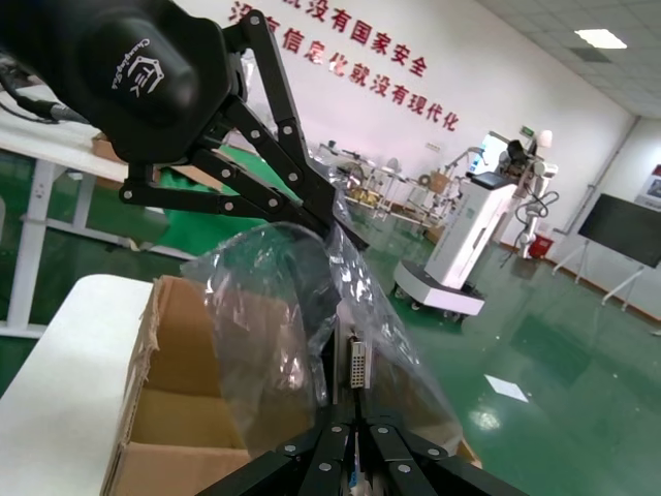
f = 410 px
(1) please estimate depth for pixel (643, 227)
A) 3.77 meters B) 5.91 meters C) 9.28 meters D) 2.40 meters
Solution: B) 5.91 meters
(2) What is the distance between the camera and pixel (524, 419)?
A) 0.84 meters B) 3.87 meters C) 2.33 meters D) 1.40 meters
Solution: C) 2.33 meters
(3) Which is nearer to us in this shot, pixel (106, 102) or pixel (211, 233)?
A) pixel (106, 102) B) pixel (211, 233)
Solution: A) pixel (106, 102)
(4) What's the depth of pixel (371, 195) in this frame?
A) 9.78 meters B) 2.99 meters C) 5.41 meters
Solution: C) 5.41 meters
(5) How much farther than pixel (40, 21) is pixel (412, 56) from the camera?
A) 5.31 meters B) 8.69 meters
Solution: A) 5.31 meters
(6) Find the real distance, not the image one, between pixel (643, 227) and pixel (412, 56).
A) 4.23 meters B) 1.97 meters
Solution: A) 4.23 meters
